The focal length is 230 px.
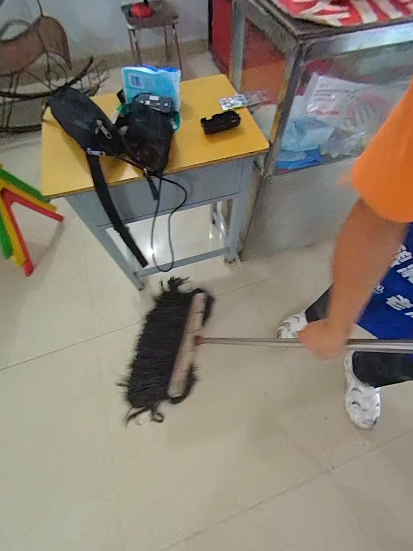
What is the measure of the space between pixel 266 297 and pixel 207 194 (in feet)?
2.229

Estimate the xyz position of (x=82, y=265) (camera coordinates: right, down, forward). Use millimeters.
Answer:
(-730, -65, 1345)

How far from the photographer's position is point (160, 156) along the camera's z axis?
547 mm

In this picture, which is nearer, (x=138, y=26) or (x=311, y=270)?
(x=311, y=270)

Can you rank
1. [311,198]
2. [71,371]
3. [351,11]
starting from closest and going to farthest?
1. [351,11]
2. [311,198]
3. [71,371]

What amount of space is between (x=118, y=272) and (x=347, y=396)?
1230mm

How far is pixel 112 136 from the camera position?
1.806 feet

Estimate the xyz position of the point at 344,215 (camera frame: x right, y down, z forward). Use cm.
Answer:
(60.4, -26.8, 100.1)

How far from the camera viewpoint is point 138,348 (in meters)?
1.083

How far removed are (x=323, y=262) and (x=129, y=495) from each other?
4.261ft

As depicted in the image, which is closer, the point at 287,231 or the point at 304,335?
the point at 304,335

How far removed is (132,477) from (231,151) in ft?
3.999

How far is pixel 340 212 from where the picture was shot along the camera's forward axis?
0.977 meters

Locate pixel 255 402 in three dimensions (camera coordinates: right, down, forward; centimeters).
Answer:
(20.8, 53.6, 99.3)

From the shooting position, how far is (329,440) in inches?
37.86

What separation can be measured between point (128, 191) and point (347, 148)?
0.684 metres

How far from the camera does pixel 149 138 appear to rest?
589 millimetres

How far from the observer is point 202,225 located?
1.317 metres

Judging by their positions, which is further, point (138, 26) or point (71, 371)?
point (138, 26)

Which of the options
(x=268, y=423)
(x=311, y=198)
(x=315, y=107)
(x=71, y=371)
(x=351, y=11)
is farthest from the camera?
(x=71, y=371)

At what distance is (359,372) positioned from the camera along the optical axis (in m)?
0.941

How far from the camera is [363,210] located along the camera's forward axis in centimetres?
36.8

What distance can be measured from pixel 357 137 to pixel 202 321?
0.903m
